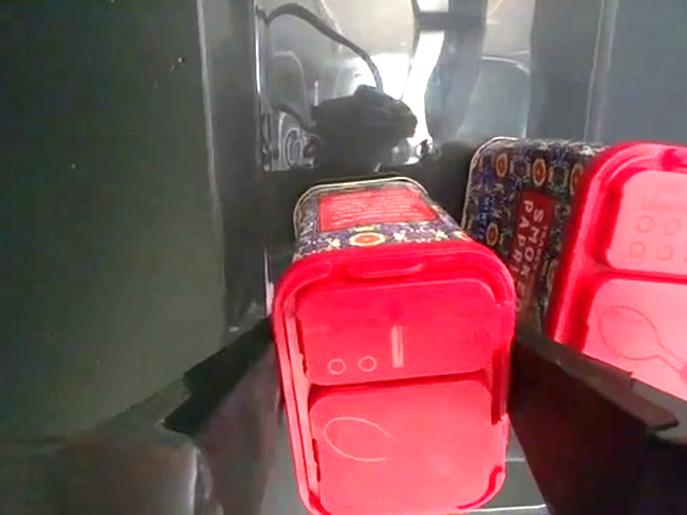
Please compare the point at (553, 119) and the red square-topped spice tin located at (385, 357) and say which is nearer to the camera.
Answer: The red square-topped spice tin located at (385, 357).
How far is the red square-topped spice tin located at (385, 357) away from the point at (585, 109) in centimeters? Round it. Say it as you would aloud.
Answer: Fourteen centimetres.
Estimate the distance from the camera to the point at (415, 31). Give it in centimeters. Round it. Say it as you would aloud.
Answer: Seventeen centimetres.
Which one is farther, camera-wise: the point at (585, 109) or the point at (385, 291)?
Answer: The point at (585, 109).
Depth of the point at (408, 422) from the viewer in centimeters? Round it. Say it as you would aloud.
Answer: Nine centimetres.
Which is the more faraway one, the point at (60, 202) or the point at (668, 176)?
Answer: The point at (60, 202).
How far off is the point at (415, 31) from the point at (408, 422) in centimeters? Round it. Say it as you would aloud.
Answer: Fourteen centimetres.
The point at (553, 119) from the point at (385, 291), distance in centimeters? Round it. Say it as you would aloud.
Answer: Thirteen centimetres.
